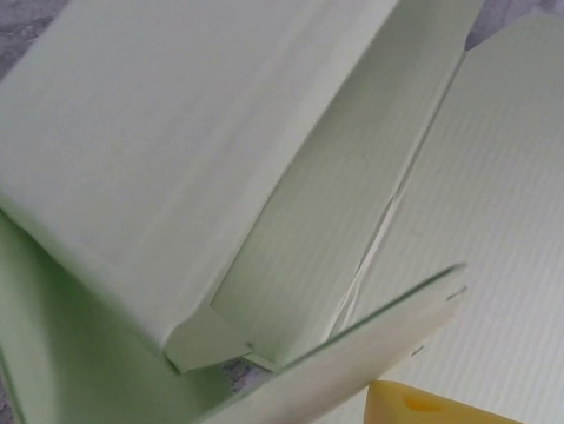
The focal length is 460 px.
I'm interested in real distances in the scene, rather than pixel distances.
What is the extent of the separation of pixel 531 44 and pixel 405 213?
0.423ft

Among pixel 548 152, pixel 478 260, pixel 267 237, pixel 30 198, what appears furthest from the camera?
pixel 548 152

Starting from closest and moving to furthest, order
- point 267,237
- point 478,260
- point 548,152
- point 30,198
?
point 30,198, point 267,237, point 478,260, point 548,152

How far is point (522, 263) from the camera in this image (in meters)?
0.20

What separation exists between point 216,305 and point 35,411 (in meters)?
0.10

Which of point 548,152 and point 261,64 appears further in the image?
point 548,152

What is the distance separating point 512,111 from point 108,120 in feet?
0.70

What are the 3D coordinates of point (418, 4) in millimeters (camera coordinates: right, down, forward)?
(61, -93, 213)

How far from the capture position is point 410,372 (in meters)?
0.17

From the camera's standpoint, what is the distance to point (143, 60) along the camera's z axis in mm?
57

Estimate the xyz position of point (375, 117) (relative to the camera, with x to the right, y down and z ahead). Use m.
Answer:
(0.037, -0.038, 0.191)

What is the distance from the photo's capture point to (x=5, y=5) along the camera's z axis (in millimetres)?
147

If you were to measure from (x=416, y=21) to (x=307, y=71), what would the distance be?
0.17 metres

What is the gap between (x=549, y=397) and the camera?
0.19 meters

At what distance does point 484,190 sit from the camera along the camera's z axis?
20.2 cm

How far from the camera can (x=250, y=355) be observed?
146 millimetres

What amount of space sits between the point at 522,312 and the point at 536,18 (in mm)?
155

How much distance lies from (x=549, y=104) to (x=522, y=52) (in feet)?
0.10

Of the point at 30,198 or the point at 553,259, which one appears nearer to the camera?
the point at 30,198

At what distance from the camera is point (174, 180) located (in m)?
0.06

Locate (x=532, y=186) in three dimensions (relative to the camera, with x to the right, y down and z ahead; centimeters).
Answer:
(11.5, -1.1, 21.6)

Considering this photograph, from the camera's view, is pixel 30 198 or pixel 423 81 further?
pixel 423 81

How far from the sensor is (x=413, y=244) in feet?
0.60
